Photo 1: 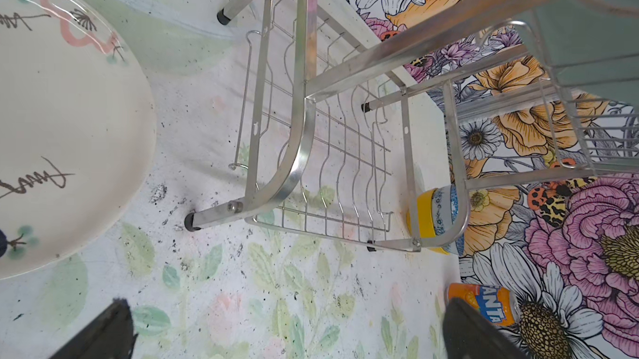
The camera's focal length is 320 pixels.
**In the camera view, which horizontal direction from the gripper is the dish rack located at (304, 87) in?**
Right

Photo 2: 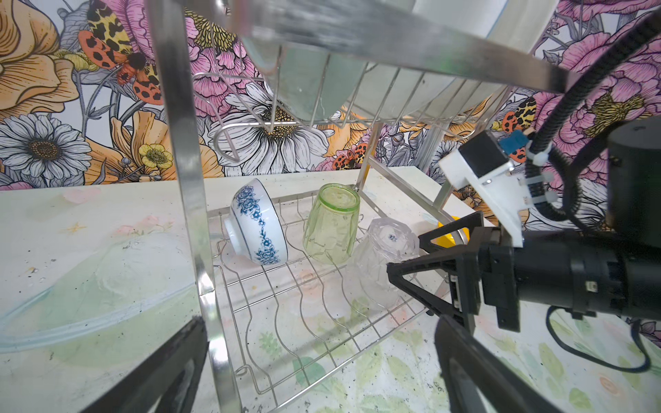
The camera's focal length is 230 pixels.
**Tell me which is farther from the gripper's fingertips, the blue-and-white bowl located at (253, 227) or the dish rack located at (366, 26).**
The blue-and-white bowl

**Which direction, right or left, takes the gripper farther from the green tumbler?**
Left

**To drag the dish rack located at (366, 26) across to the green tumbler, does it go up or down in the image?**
Down

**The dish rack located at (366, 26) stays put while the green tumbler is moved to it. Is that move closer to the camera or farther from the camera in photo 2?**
Closer

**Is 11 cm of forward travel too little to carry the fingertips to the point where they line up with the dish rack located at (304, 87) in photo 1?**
Yes

